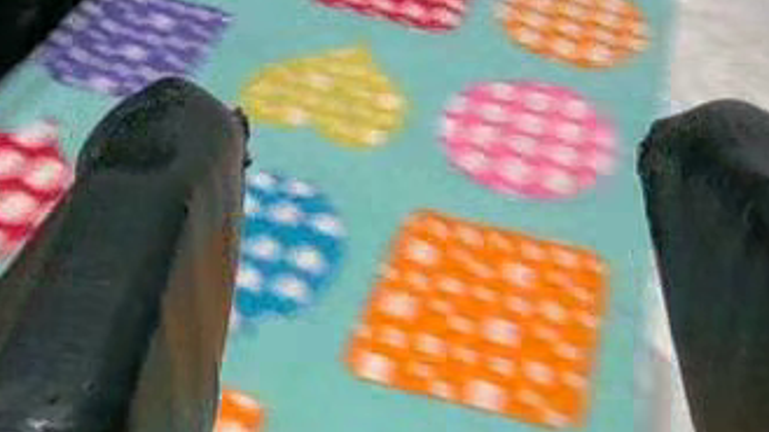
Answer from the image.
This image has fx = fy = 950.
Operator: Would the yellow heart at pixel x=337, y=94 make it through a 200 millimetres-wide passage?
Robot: yes
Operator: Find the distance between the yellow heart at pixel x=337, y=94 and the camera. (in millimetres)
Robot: About 721 millimetres from the camera.
